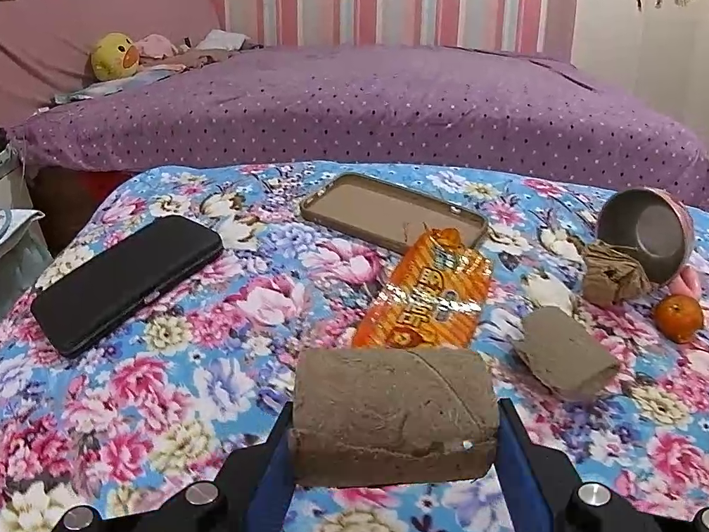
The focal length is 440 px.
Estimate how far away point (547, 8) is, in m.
2.196
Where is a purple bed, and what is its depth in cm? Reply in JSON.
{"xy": [368, 117], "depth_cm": 88.9}
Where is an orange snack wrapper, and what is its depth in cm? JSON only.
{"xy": [428, 300], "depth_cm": 28.0}
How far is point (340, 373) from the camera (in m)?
0.114
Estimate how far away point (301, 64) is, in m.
1.354
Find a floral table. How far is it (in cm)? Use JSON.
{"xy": [115, 420], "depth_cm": 19.4}
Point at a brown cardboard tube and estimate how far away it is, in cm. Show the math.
Position in the image: (393, 423)
Opposite edges: (292, 417), (498, 417)
Apparent size = 498 - 292 = 206 px
Real size ≈ 5.2 cm
Depth = focal length · real size / apparent size = 440 · 5.2 / 206 = 11.1 cm
